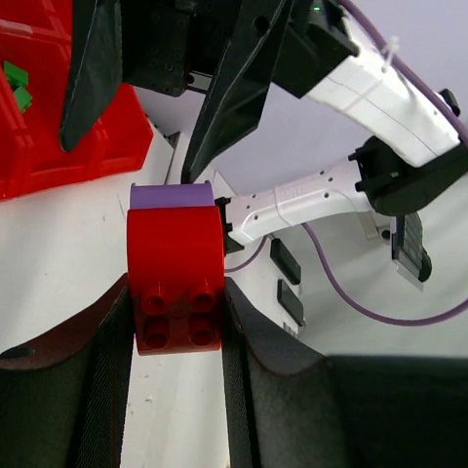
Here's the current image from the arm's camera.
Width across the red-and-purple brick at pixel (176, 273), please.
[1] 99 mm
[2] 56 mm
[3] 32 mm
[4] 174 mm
3
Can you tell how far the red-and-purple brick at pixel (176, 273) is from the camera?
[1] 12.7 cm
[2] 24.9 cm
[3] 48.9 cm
1
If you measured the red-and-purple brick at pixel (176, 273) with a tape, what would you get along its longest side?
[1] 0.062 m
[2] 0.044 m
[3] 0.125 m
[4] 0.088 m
1
